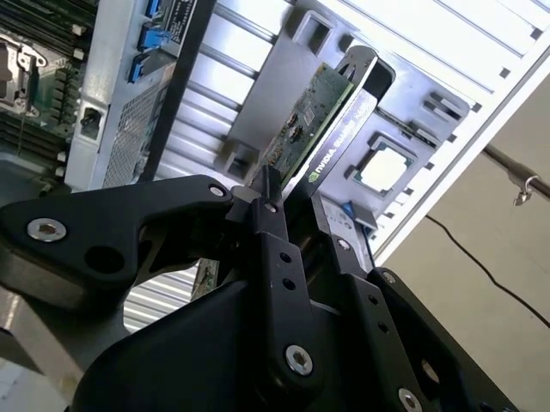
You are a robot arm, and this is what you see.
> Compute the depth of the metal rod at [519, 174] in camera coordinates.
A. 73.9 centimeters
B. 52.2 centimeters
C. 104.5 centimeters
B. 52.2 centimeters
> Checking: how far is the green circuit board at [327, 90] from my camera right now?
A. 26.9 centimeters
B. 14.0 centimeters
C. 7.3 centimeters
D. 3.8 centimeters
B. 14.0 centimeters
